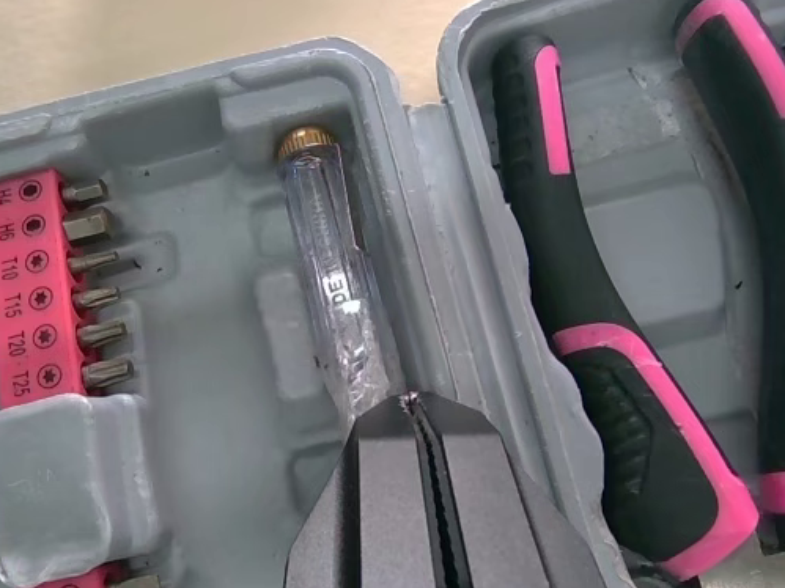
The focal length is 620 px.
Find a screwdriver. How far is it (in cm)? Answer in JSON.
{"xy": [678, 505], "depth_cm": 9.8}
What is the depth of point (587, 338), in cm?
10.7
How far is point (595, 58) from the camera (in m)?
0.124
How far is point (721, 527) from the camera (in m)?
0.095
